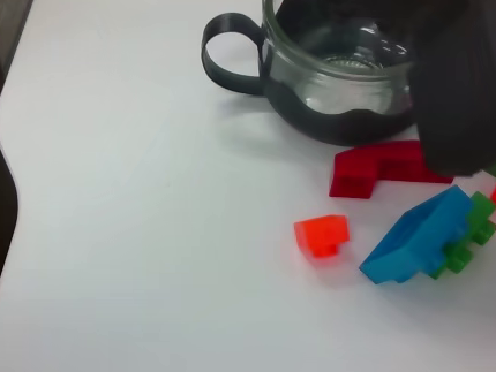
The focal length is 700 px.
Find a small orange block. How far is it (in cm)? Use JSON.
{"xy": [322, 235], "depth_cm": 25.1}
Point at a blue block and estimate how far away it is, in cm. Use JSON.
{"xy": [412, 240], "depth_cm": 23.2}
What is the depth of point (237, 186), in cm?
28.2
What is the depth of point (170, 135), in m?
0.297
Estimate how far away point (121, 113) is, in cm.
30.5
